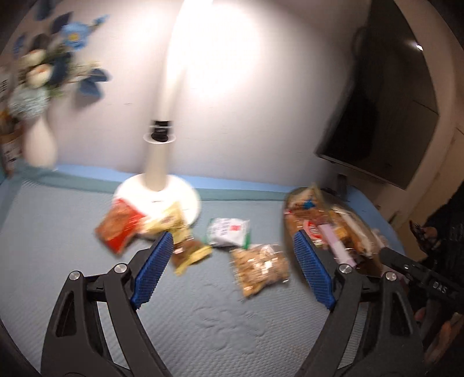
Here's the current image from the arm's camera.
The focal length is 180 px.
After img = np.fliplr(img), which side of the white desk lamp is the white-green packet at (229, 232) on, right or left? left
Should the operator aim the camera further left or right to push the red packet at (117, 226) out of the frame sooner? right
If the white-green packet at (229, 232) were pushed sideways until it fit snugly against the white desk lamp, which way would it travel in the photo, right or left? left
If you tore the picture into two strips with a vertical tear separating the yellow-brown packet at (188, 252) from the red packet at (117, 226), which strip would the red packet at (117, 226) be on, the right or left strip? left
